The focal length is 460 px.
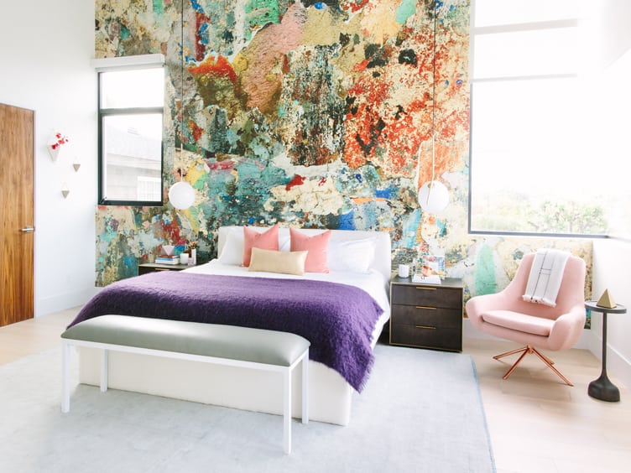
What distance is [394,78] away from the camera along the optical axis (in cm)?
446

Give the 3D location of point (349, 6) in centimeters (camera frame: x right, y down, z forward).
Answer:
(34, -231, 456)

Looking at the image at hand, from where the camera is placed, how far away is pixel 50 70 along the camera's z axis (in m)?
4.95

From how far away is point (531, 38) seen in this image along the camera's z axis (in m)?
4.15

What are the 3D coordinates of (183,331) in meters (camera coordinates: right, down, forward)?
(-0.74, 0.53, 2.54)

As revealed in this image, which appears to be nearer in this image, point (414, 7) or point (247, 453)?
point (247, 453)

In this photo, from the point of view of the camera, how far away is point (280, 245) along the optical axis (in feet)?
14.8

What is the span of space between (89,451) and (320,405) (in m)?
1.21

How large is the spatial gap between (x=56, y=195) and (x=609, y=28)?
5537mm

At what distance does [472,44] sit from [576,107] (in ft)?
3.67

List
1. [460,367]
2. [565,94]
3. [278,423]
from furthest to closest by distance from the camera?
1. [565,94]
2. [460,367]
3. [278,423]

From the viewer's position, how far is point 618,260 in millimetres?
3480

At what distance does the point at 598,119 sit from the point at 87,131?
547 centimetres

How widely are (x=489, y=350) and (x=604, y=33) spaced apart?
2.77m

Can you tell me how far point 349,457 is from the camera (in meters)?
2.24

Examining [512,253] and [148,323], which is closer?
[148,323]

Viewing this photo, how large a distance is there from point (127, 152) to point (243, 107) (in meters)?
1.67

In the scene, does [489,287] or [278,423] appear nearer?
[278,423]

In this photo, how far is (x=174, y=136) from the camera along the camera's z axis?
525cm

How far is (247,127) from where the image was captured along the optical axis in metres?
4.95

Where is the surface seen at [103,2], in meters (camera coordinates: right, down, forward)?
(-2.55, -2.82, 5.49)

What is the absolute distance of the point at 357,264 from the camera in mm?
4254

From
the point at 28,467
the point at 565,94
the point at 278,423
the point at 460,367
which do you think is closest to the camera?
the point at 28,467
